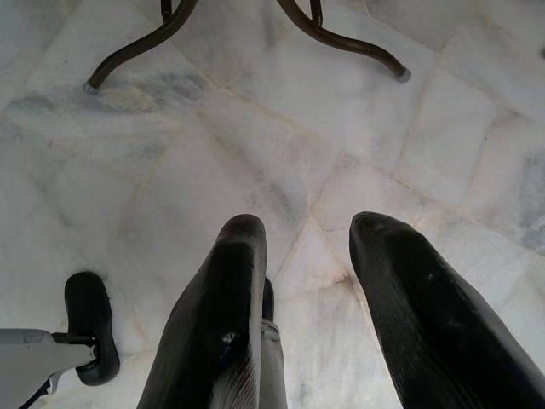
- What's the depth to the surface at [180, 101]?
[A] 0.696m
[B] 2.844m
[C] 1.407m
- [A]
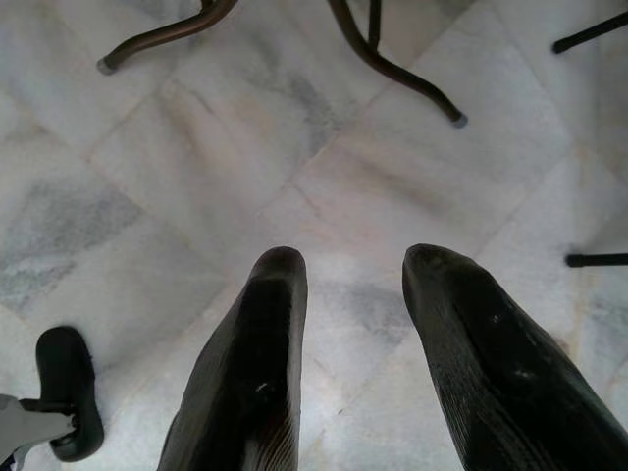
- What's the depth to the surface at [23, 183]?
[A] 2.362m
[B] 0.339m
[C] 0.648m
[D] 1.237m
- [C]
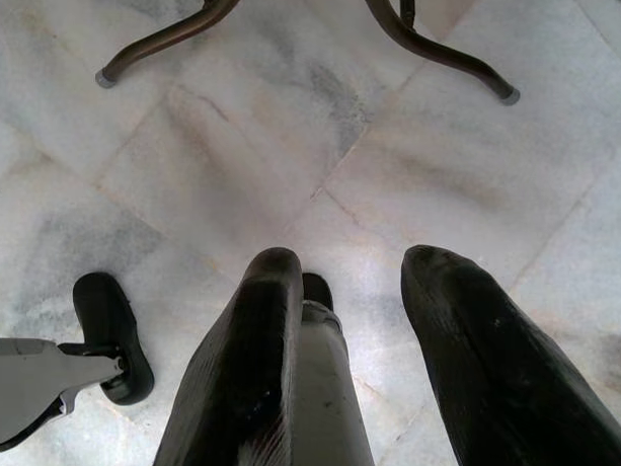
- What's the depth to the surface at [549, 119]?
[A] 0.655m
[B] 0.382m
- [A]
